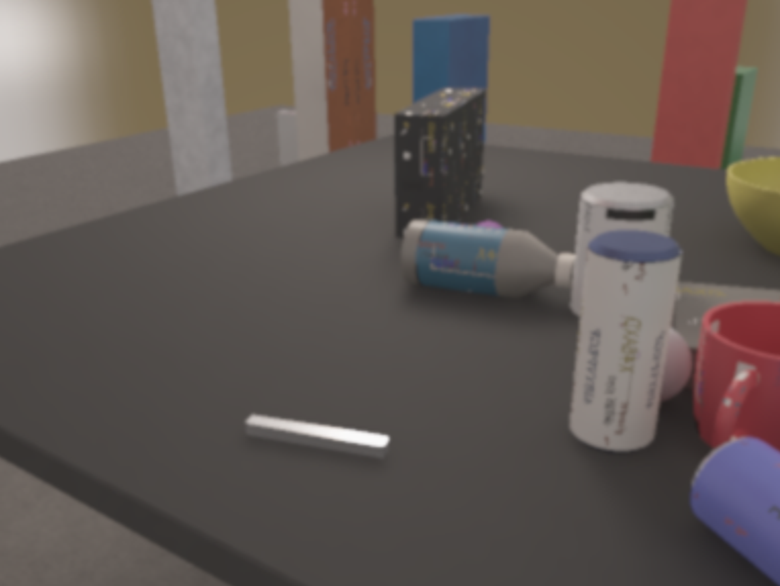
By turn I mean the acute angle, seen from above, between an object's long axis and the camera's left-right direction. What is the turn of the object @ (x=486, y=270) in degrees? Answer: 24°
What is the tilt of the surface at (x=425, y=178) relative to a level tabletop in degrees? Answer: 90°
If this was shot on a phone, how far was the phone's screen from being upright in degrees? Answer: 21°
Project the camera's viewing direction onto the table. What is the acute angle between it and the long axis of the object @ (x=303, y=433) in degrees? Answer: 72°
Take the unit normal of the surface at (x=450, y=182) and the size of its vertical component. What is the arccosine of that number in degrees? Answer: 90°
